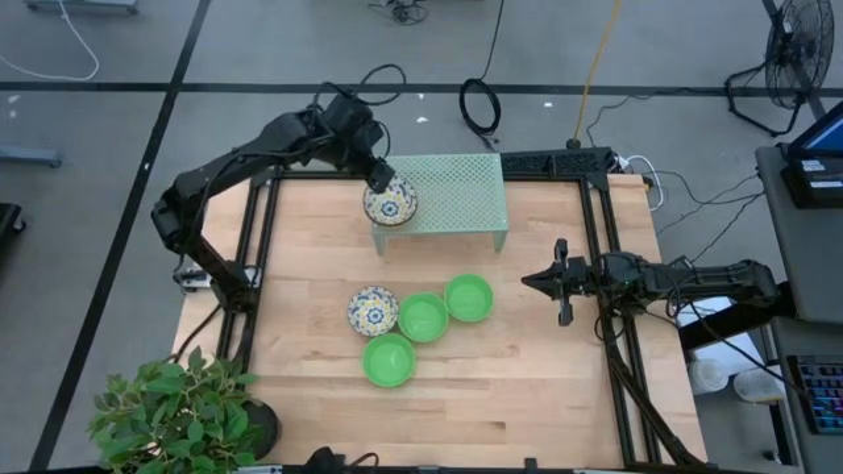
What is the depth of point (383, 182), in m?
0.799
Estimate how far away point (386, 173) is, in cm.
79.2
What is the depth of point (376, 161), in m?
0.824
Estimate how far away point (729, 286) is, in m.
0.834
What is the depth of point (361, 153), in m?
0.816
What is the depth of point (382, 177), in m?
0.795
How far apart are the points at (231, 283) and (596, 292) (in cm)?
76.6
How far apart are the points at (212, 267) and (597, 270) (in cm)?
77.7
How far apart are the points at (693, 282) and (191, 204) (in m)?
0.930
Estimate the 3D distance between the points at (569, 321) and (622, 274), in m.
0.136
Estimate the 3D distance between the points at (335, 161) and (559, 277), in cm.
51.6
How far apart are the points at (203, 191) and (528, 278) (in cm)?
63.5
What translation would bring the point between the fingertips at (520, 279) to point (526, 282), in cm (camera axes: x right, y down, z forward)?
1.0, 0.5, -0.6
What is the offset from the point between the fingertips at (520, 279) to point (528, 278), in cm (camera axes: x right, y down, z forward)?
1.5, -0.4, -0.8
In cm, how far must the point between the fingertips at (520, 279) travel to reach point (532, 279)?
2.5
